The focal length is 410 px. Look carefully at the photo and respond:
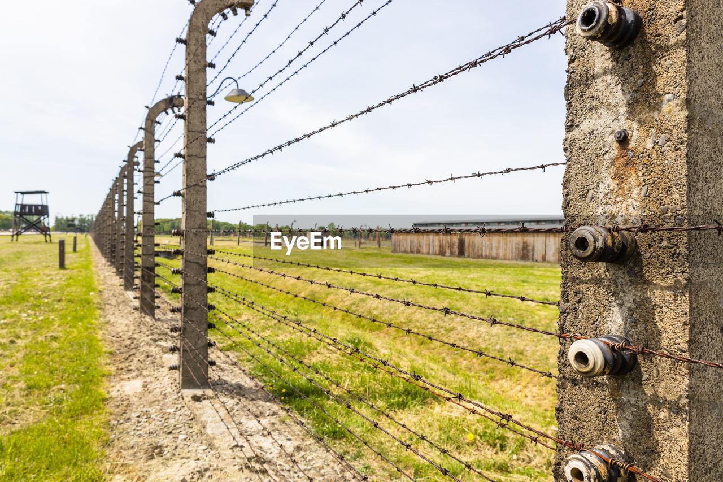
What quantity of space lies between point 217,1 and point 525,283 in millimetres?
12318

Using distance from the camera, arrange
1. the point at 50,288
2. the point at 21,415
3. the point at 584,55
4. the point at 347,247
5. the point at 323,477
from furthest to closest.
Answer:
the point at 347,247 → the point at 50,288 → the point at 21,415 → the point at 323,477 → the point at 584,55

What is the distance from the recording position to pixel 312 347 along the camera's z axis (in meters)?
7.46

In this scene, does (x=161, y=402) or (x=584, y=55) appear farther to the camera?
(x=161, y=402)

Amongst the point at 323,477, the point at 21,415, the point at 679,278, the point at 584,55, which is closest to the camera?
the point at 679,278

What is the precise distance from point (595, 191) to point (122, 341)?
8329 mm

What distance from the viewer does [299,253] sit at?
29203 millimetres

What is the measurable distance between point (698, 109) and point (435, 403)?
16.7 ft

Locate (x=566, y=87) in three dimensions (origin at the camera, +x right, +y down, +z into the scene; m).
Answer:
(0.85, -0.64, 1.69)

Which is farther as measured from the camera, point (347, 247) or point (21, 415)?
point (347, 247)

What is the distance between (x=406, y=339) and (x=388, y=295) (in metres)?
2.94

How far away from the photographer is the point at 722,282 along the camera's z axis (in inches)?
57.8

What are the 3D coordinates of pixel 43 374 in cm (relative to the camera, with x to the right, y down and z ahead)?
(-447, 189, 573)

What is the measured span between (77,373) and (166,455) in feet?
9.71

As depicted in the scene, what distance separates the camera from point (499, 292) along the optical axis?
11984 mm

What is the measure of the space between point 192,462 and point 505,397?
5.00 meters

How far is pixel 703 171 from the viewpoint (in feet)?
4.59

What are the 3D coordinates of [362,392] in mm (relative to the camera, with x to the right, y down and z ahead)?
(12, 2200, 5914)

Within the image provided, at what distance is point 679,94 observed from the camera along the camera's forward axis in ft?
4.42

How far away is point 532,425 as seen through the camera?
5367 millimetres

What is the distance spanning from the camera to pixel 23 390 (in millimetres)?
5227

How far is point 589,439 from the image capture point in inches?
61.8

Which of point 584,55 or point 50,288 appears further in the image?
point 50,288
